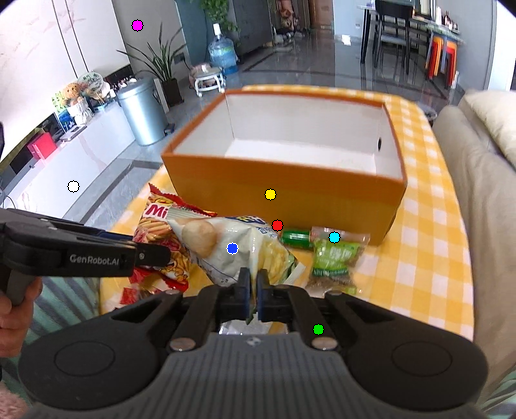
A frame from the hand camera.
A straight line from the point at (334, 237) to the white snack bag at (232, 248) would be 0.171 m long.
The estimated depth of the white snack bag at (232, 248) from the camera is 0.140 m.
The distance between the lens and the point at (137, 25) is 1.319 m.
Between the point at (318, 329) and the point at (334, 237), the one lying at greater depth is the point at (334, 237).
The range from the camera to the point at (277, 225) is 0.321 m.
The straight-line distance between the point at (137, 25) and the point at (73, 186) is 1.386 m.
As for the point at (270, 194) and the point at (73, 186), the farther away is the point at (73, 186).
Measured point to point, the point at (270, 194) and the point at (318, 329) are 0.224 m apart.
